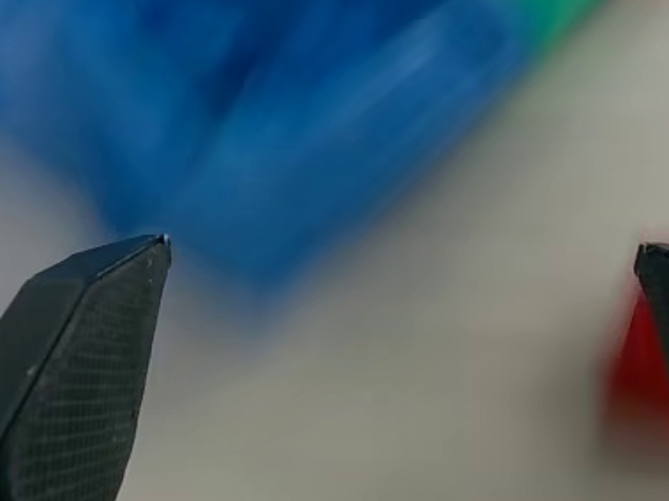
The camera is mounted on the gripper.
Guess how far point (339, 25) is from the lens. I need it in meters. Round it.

0.22

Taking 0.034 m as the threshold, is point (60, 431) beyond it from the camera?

Yes.

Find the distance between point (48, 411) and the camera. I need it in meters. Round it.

0.06

